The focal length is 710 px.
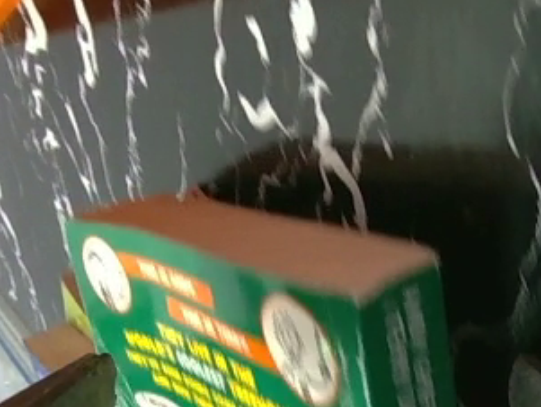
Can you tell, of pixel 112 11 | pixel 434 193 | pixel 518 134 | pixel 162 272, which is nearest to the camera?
pixel 518 134

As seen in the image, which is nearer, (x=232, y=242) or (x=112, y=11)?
(x=232, y=242)

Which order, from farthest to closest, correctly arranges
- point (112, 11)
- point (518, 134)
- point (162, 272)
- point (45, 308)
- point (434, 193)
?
point (45, 308)
point (112, 11)
point (162, 272)
point (434, 193)
point (518, 134)

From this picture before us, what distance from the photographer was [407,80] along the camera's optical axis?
0.481ft

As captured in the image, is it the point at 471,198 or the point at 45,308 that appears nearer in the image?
the point at 471,198

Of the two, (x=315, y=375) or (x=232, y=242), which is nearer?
(x=315, y=375)

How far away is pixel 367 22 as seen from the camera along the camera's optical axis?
0.151 meters

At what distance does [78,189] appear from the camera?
0.345 metres

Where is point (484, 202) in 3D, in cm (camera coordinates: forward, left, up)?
(14.0, -4.3, 0.0)

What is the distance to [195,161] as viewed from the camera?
236 millimetres

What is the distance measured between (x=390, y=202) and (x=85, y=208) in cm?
21.5

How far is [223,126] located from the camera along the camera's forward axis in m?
0.213

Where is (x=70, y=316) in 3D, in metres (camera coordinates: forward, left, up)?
(0.343, 0.096, -0.055)

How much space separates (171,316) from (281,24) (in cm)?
7.8

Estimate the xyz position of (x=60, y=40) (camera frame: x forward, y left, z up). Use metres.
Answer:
(0.295, 0.084, 0.064)

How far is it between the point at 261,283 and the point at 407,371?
3.5cm

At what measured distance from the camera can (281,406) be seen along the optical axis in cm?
15.1

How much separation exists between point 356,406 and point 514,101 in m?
0.063

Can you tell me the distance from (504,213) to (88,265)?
0.132m

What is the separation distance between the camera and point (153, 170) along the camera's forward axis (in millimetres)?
264

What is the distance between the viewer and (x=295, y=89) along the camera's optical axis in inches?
7.04

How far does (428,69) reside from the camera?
141mm

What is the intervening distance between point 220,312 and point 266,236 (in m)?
0.021
